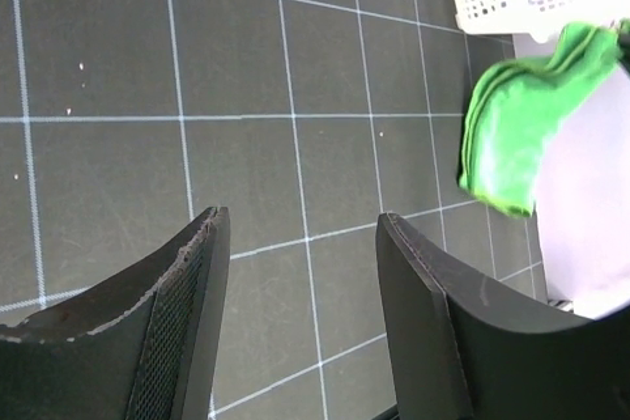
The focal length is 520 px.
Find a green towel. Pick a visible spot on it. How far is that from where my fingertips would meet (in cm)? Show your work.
Where the fingertips would meet: pixel (302, 220), depth ≈ 14.9 cm
Green towel: pixel (523, 96), depth ≈ 62.4 cm
Ahead = object depth − fingertip depth = 62.4 − 14.9 = 47.5 cm
Right of the fingertips ≈ 25.9 cm
Down from the fingertips ≈ -9.3 cm
Total distance = √(ahead² + right² + down²) = √(47.5² + 25.9² + (-9.3)²) = 54.9 cm
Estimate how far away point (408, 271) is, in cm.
9.9
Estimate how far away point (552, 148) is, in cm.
80.6
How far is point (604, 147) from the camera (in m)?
0.755
